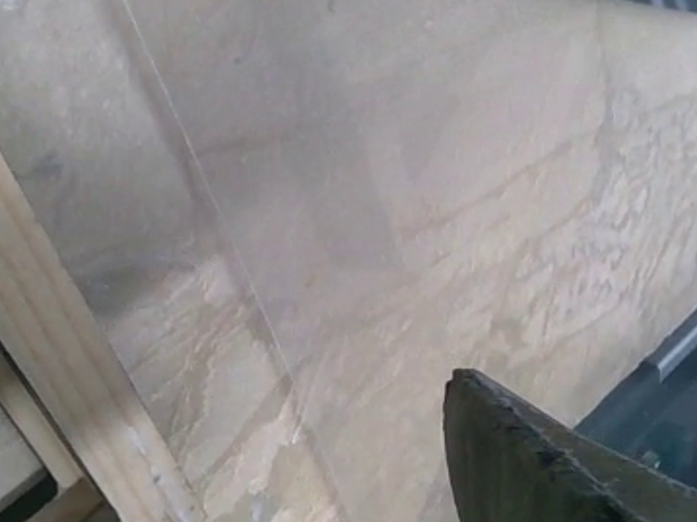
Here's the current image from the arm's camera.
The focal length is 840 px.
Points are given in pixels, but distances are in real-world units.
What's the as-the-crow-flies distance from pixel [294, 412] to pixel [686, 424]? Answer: The distance is about 9.3 inches.
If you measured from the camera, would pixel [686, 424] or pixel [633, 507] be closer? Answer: Pixel [633, 507], it seems.
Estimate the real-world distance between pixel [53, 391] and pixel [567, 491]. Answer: The distance is about 3.6 inches.
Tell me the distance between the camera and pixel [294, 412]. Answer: I'd estimate 8.2 inches.
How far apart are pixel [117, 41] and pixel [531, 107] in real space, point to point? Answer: 5.0 inches
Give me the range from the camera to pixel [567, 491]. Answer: Its depth is about 3.7 inches.
